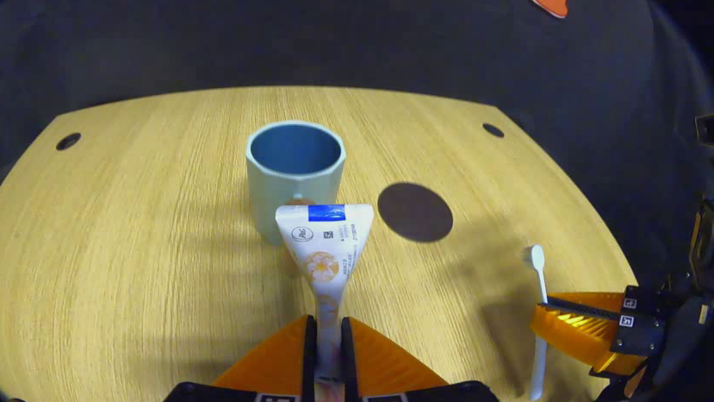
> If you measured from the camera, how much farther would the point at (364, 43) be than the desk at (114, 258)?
253 mm.
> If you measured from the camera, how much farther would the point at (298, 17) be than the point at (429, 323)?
141 mm.
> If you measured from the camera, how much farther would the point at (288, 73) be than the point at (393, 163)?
91 mm.
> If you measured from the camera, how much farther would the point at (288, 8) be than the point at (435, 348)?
137 mm.
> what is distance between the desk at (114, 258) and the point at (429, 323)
321 mm.
